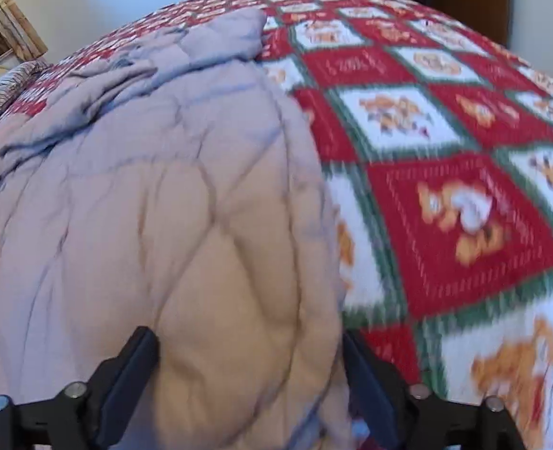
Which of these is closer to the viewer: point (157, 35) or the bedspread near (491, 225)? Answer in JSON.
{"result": "bedspread near (491, 225)"}

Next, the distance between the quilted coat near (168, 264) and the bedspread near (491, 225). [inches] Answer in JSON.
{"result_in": 6.6}

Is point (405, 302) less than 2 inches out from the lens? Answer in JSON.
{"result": false}

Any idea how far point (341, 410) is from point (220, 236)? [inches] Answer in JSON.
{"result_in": 3.4}

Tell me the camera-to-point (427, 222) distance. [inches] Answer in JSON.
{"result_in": 5.6}

